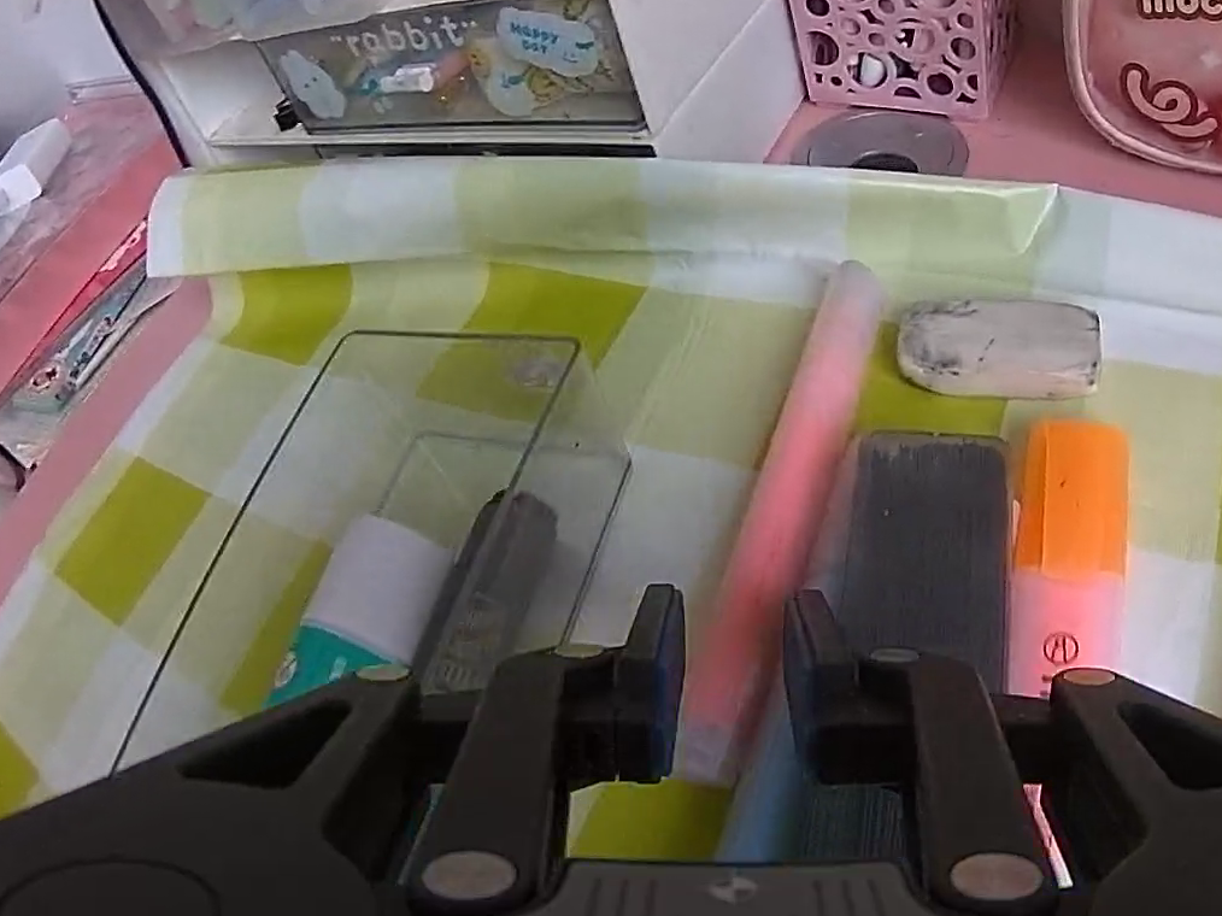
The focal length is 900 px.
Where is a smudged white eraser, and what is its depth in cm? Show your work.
Pixel: (1002, 350)
Endpoints: (896, 349), (1102, 349)
Span in the image = 1102 - 896 = 206 px
Actual span ≈ 5.1 cm
Distance = focal length · actual span / span in the image = 900 · 5.1 / 206 = 22.3 cm
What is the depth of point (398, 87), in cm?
24.1
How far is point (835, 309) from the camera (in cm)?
23.3
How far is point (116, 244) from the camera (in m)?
0.483
